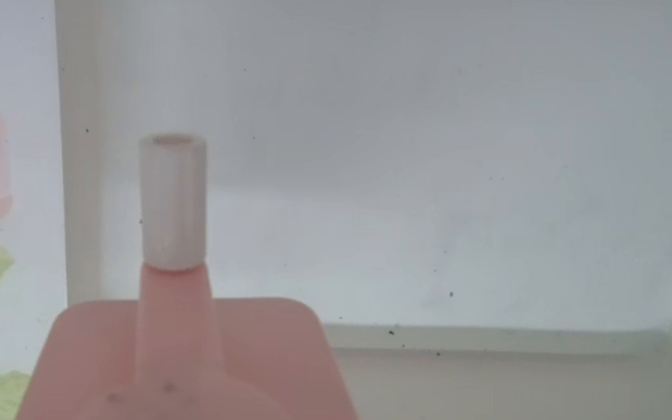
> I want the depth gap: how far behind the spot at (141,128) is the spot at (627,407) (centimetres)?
Around 7.0 cm deeper.
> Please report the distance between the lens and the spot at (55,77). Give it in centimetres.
The camera is 17.8 cm from the spot at (55,77).
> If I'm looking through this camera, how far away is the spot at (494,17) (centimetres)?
Depth: 22.2 cm.
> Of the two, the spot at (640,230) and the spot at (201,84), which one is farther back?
It would be the spot at (640,230).
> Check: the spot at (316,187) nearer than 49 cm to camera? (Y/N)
Y
